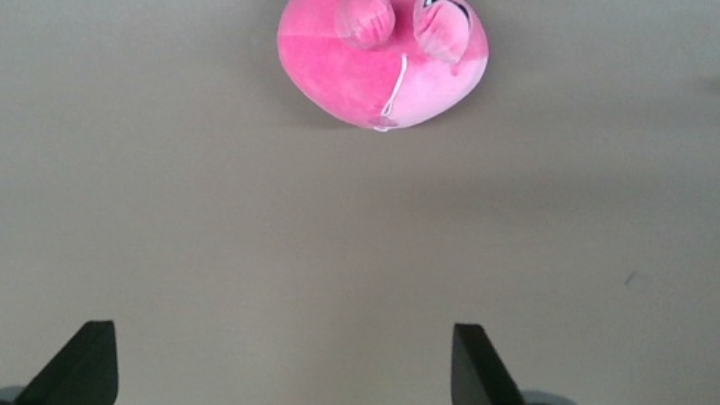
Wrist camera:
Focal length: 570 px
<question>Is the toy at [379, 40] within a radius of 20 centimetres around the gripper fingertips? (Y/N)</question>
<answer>N.</answer>
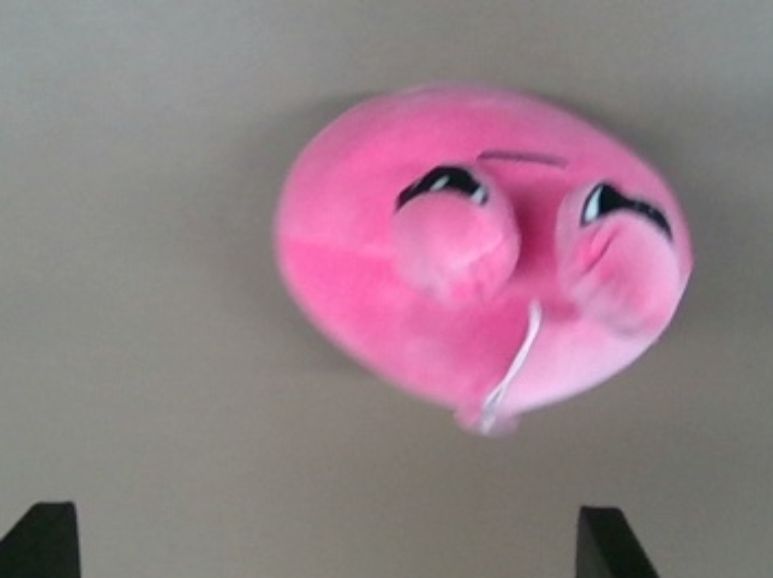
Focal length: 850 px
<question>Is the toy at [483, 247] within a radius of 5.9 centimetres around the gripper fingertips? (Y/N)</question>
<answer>N.</answer>
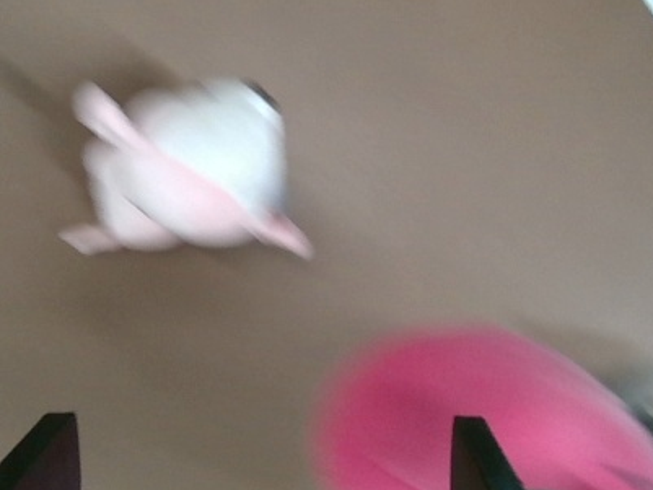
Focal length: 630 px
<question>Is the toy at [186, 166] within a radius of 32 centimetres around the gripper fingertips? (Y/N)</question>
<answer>Y.</answer>
